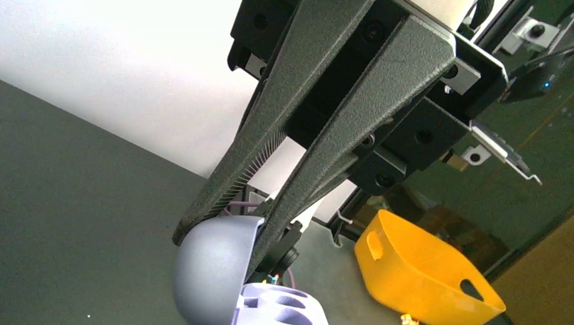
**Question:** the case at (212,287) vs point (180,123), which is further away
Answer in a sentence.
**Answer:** It's point (180,123).

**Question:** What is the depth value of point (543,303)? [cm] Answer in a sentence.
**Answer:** Point (543,303) sits about 265.6 cm away.

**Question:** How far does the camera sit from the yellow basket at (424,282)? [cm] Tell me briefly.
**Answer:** 63.3 cm.

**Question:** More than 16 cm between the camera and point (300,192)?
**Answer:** no

